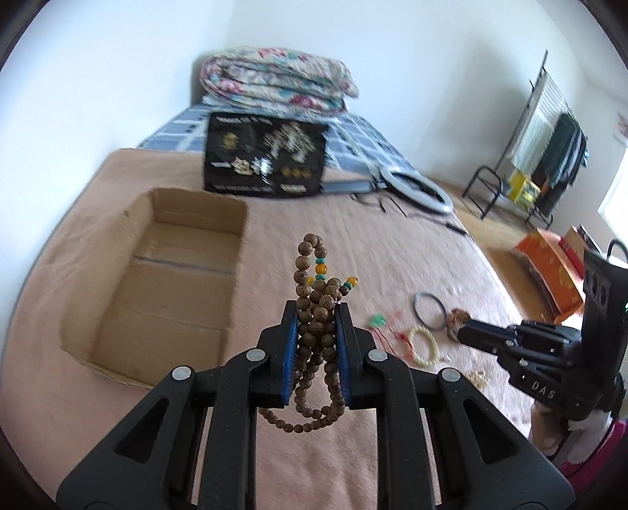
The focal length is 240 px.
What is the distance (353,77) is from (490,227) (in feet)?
5.048

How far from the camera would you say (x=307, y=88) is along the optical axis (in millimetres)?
946

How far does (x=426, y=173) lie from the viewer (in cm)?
191.8

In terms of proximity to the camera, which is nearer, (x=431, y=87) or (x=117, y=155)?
(x=117, y=155)

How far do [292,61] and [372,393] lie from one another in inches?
45.62

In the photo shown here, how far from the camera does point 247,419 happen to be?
0.050m

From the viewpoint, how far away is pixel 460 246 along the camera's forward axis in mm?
532

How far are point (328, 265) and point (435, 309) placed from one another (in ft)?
0.632

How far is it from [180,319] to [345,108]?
1.160 metres

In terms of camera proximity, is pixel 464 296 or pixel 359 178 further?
pixel 359 178

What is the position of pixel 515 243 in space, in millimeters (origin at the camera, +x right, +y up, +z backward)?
(1746, 32, -1572)

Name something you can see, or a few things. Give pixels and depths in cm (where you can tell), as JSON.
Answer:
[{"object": "clothes rack", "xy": [541, 149]}, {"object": "small pearl strand", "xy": [476, 378]}, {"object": "open cardboard box", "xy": [172, 283], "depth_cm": 26.3}]

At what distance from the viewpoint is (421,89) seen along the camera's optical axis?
1382mm

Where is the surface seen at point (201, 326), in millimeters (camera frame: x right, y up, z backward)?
(-126, -88, -239)

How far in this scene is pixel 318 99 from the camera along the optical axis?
1.010 m

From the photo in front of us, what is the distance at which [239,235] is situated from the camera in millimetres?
354

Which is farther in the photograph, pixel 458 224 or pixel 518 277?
pixel 518 277

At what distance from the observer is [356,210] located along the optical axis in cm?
50.7
